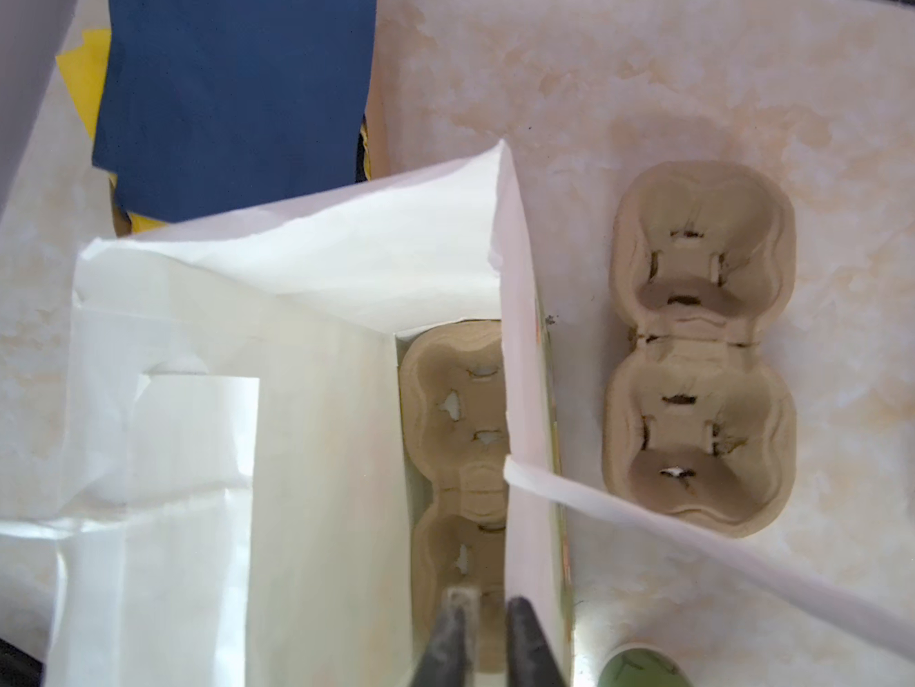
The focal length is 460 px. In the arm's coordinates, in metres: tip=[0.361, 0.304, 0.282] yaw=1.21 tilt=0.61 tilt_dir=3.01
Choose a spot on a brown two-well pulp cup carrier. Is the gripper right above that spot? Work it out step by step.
Brown two-well pulp cup carrier: at (697, 403)
Where the gripper would land: (535, 475)
Offset right in the picture ≈ 0.112 m
Offset up in the picture ≈ 0.050 m
Picture right, in the arm's axes = (cos(yaw), sin(yaw)) = (cos(1.21), sin(1.21)) = (0.353, 0.936)
Picture up, in the arm's axes = (-sin(yaw), cos(yaw)) = (-0.936, 0.353)
Move = offset right * picture right + offset up * picture up = 0.112 * (0.353, 0.936) + 0.050 * (-0.936, 0.353) = (-0.007, 0.122) m
New position = tip + move = (0.361, 0.304) + (-0.007, 0.122) = (0.354, 0.426) m
Distance to move = sqrt((-0.007)^2 + 0.122^2) = 0.122 m
Lined up (within 0.02 m)? 0.122 >= 0.02, so no
